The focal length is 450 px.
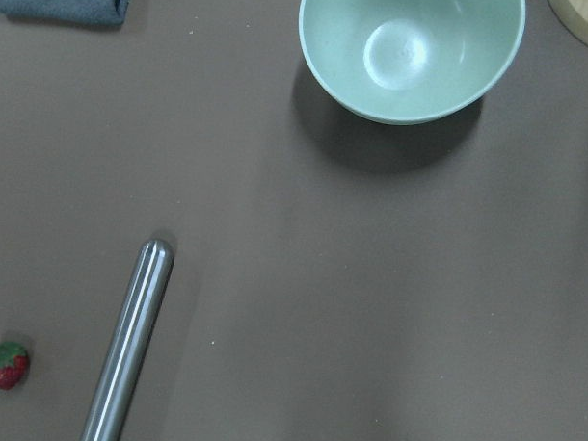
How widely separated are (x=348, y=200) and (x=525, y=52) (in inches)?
6.33

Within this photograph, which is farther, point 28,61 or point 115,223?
point 28,61

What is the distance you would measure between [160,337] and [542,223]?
11.09 inches

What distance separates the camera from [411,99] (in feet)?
1.015

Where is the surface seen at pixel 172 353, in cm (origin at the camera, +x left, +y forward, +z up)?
(9.1, 33.2, -9.9)

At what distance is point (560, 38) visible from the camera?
307mm

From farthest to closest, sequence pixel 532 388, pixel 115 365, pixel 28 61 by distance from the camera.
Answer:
pixel 28 61
pixel 115 365
pixel 532 388

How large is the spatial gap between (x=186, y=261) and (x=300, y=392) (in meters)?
0.126

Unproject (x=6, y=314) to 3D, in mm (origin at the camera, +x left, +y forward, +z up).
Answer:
(231, 357, -76)

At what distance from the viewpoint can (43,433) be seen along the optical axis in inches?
13.47

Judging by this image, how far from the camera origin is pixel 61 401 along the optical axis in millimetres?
342

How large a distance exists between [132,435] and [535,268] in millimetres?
310

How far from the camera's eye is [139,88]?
0.357 meters

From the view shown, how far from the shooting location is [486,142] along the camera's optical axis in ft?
1.013

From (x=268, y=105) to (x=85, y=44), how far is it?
16.8 centimetres

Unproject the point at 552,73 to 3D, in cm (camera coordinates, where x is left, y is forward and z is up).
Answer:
(-17.8, 30.6, 10.1)

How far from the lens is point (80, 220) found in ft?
1.162

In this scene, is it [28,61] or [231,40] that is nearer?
[231,40]

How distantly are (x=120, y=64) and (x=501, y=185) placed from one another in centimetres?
30.6

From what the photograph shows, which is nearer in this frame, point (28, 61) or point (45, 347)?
point (45, 347)

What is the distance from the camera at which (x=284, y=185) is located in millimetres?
330

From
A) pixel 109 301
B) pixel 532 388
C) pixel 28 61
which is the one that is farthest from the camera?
pixel 28 61

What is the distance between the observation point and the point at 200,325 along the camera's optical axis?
13.00 inches
